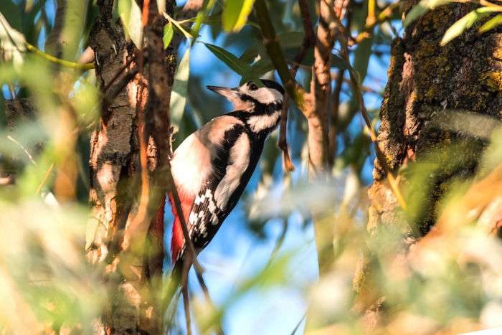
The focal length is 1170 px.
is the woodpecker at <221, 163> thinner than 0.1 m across Yep
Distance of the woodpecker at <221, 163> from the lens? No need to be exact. About 0.97 m from the camera.
